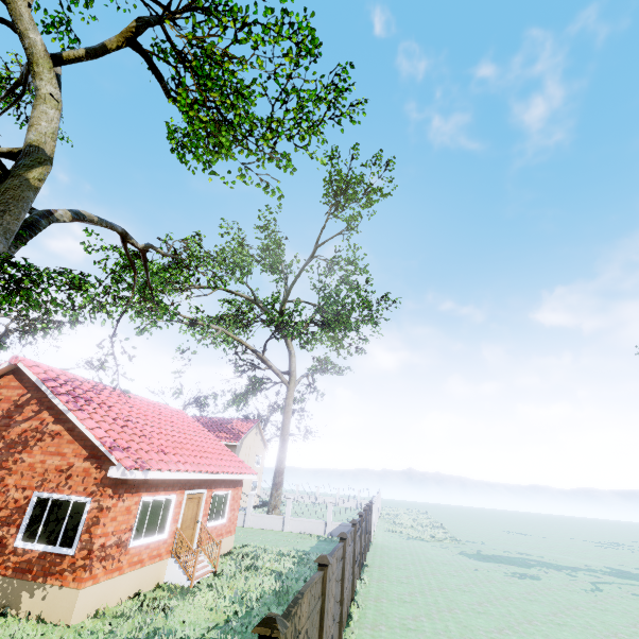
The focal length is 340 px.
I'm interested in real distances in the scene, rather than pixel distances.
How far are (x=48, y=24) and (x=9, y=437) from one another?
48.9 ft

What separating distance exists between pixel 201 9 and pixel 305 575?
67.6ft

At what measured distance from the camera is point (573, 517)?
68.8 metres

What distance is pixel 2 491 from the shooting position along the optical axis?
10.5 m

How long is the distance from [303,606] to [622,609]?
16.5m

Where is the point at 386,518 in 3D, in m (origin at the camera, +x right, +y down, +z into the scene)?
(7.93, 23.33, 39.12)

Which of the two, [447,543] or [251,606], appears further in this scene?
[447,543]

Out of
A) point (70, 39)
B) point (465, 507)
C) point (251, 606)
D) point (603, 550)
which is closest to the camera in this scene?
point (251, 606)

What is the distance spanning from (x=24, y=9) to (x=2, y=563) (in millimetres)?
14961

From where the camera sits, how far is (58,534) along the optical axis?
966 cm

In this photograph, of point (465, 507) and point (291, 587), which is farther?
point (465, 507)

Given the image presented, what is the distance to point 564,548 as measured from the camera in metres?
28.7

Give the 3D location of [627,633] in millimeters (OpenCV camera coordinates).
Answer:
(10222, 10398, 10811)

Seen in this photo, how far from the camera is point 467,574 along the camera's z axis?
16.5 meters

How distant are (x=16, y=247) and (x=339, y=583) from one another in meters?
11.4

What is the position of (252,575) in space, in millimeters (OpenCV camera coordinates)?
(-2633, 10085, 13209)

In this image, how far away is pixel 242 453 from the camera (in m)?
39.4

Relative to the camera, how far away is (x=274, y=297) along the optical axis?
26.7 m

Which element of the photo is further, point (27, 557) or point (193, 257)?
point (193, 257)

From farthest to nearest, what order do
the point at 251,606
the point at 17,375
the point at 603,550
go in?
1. the point at 603,550
2. the point at 17,375
3. the point at 251,606

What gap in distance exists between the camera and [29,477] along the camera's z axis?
415 inches

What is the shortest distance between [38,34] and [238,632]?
16.6 m

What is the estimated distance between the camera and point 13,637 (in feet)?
26.1
